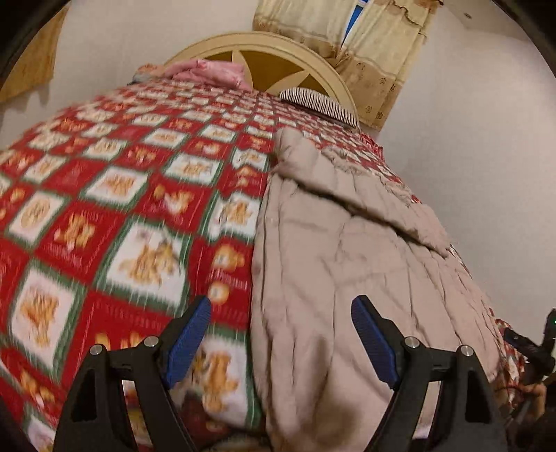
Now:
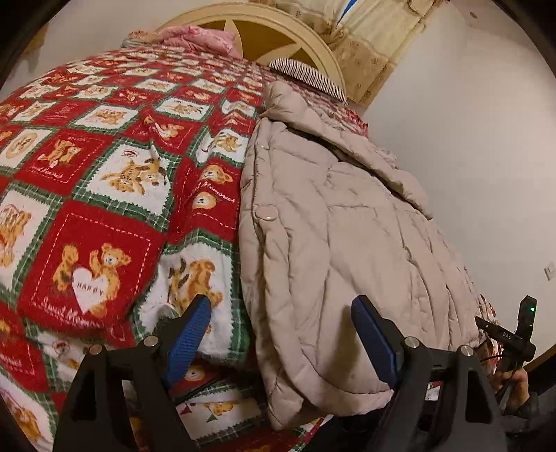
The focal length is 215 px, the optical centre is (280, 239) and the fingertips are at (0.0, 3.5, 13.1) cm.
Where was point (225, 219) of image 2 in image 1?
[238, 310]
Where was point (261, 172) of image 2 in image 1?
[270, 260]
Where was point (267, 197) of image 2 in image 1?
[275, 291]
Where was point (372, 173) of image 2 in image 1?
[385, 224]
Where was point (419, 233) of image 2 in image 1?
[433, 283]
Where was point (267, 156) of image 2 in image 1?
[276, 235]
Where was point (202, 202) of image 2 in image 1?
[216, 294]
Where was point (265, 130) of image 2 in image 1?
[275, 196]
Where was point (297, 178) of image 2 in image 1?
[306, 258]
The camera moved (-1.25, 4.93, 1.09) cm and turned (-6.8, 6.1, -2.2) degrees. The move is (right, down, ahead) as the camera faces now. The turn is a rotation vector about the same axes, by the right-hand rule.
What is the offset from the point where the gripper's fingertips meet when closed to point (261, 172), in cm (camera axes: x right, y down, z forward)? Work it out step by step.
Same point in image 1: (270, 260)
Lens distortion: small
With the camera's turn undone = (270, 260) rotated by (6.8, -6.1, 2.2) degrees = (247, 234)
Disparity in y = 234 - 172 = 62 px
Pixels from centre = 234 - 239 = -5 px
Depth = (focal length · move down - pixels from centre · move ahead) / disparity = (215 · 4.93 - (-5) · 1.09) / 62 = (1059.95 - (-5.45)) / 62 = 1065.4 / 62 = 17.2 cm
Right of the camera ≈ -1.6 cm
Down from the camera ≈ -5.6 cm
From the fingertips = (right, down, depth) - fingertips = (-1.6, -5.6, 17.2) - (0.0, 3.5, 13.1) = (-1.6, -9.1, 4.1) cm
If I closed now, would that point be between the fingertips? no
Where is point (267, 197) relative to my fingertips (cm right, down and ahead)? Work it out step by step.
Same point in image 1: (275, 291)
Lens distortion: small
With the camera's turn undone = (275, 291) rotated by (6.8, -6.1, 2.2) degrees = (251, 264)
Disparity in y = 264 - 197 = 67 px
Pixels from centre = 264 - 239 = 25 px
Depth = (focal length · move down - pixels from centre · move ahead) / disparity = (215 · 4.93 - 25 · 1.09) / 67 = (1059.95 - 27.25) / 67 = 1032.7 / 67 = 15.4 cm
Right of the camera = (x - centre x) · depth / focal length = (267 - 280) · 15.4 / 215 = -0.9 cm
Down from the camera = (y - centre y) · depth / focal length = (197 - 239) · 15.4 / 215 = -3.0 cm
From the fingertips = (right, down, depth) - fingertips = (-0.9, -3.0, 15.4) - (0.0, 3.5, 13.1) = (-0.9, -6.5, 2.3) cm
If I closed now, would that point be between the fingertips? no
